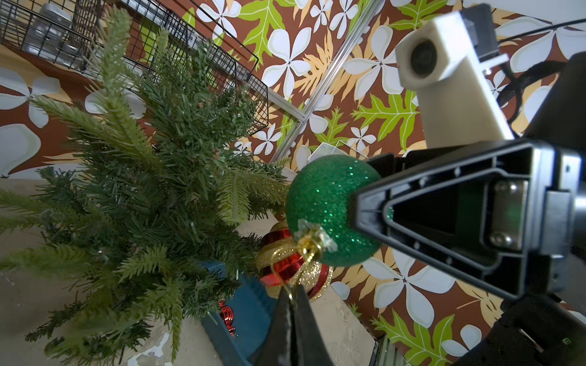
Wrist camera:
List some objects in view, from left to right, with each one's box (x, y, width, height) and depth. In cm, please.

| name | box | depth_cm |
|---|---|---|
| green artificial christmas tree | [0, 9, 287, 355] | 17.3 |
| small red ornament | [219, 299, 17, 37] | 39.1 |

